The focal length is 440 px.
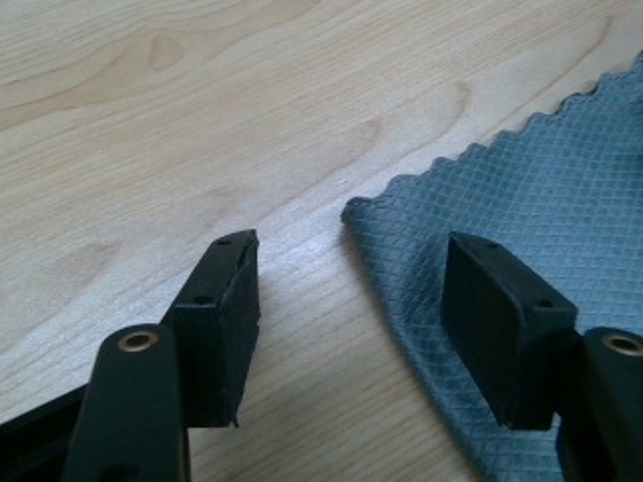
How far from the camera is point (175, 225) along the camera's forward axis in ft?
0.386

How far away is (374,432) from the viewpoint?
0.328 feet

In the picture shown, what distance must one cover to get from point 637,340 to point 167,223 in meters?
0.105

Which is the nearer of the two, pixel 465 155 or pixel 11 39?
pixel 465 155

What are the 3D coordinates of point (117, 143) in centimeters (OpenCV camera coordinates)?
(-6.0, -2.9, 12.7)

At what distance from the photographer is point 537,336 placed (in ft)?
0.223

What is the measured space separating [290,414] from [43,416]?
53 mm

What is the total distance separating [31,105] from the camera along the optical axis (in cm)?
13.1

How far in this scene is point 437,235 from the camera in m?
0.102

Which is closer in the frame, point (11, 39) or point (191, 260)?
point (191, 260)

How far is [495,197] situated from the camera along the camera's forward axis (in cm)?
10.8

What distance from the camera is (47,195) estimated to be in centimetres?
12.0

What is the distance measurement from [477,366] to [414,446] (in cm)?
3.0

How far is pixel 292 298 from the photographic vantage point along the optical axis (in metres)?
0.111

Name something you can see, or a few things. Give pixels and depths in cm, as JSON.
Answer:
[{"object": "cloth", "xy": [589, 229], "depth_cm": 12.3}]

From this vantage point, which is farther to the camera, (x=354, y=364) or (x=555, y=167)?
(x=555, y=167)

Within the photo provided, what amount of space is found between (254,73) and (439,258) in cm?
8.5

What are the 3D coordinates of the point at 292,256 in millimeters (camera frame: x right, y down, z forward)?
(-8, 4, 116)
